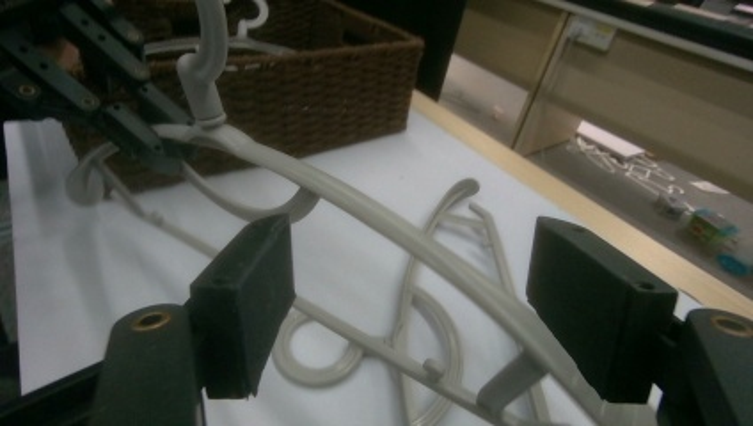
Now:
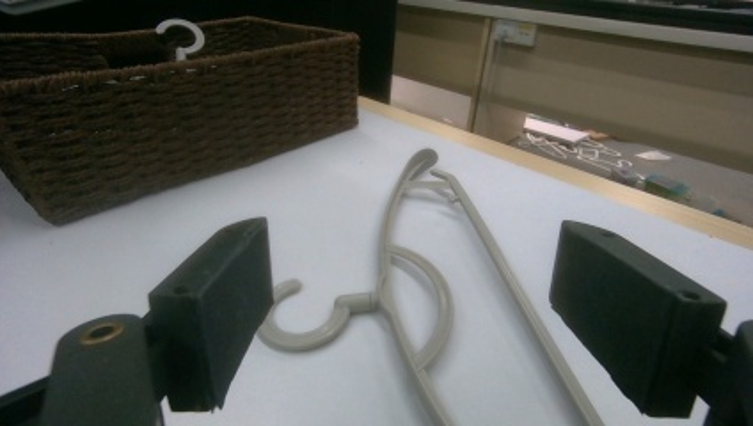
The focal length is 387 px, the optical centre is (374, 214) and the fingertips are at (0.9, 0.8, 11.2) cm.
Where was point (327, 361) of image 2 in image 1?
[337, 399]
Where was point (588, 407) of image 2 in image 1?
out of view
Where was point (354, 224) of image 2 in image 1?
[382, 251]
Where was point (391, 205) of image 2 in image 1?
[424, 234]
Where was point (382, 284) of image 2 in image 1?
[398, 330]
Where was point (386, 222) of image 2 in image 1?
[414, 257]
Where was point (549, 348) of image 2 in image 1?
out of view
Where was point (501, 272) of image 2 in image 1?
[515, 329]
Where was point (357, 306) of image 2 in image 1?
[371, 348]
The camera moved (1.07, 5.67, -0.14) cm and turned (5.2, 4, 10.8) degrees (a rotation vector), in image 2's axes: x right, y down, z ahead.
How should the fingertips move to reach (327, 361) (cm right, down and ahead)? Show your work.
Same point in image 1: (337, 399)
Lens distortion: small
Without the rotation = (337, 399) rotated by (-5.2, -4, -10.8) degrees = (348, 452)
Disparity in y = 452 - 361 = 91 px
Pixels from centre = 452 - 214 = 238 px
Depth = (focal length * move down - pixels from centre * move ahead) / disparity = (387 * 5.67 - 238 * (-0.14)) / 91 = (2194.29 - (-33.32)) / 91 = 2227.61 / 91 = 24.5 cm
Right of the camera = (x - centre x) * depth / focal length = (327 - 374) * 24.5 / 387 = -3.0 cm
Down from the camera = (y - centre y) * depth / focal length = (361 - 214) * 24.5 / 387 = 9.3 cm
From the fingertips = (right, down, depth) - fingertips = (-3.0, 9.3, 24.5) - (0.9, 0.8, 11.2) = (-3.9, 8.5, 13.3) cm
Between the fingers? no
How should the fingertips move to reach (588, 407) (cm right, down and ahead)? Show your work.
Same point in image 1: out of view, so can't triangulate
Depth ≈ 20.7 cm
Right of the camera ≈ 11.6 cm
Down from the camera ≈ 10.5 cm
From the fingertips = (right, down, depth) - fingertips = (11.6, 10.5, 20.7) - (0.9, 0.8, 11.2) = (10.7, 9.7, 9.5) cm
Between the fingers? no
